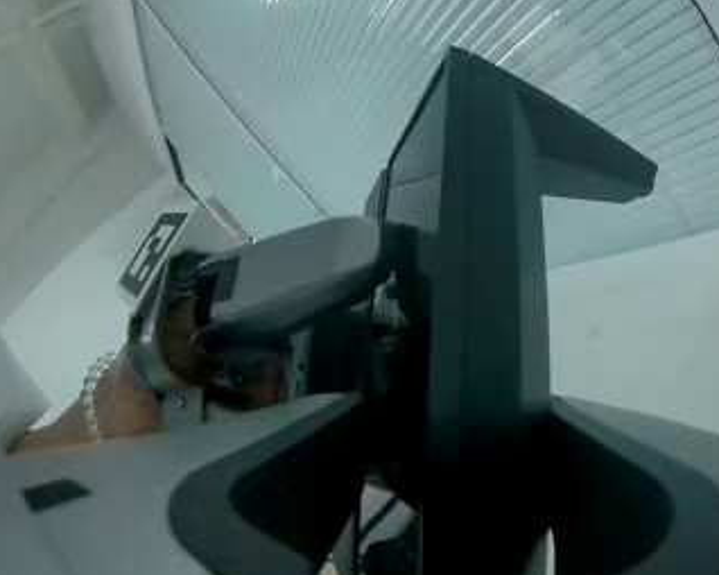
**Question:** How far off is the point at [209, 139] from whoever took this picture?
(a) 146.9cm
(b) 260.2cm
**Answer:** (a)

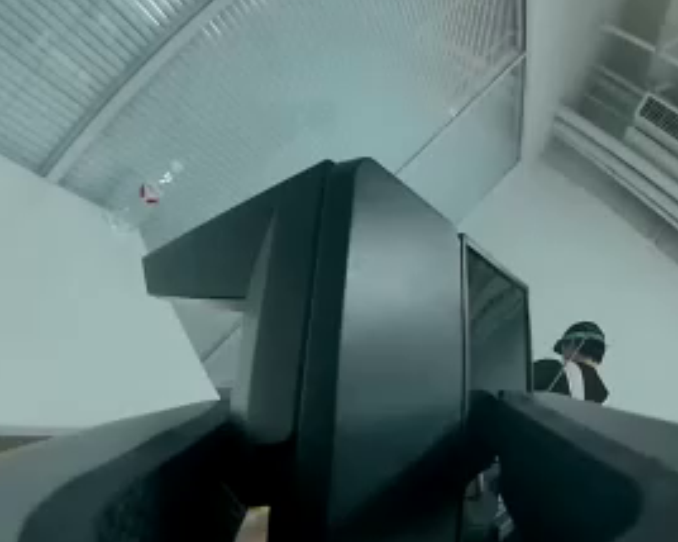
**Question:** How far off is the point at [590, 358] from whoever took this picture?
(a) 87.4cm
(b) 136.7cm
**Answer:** (b)

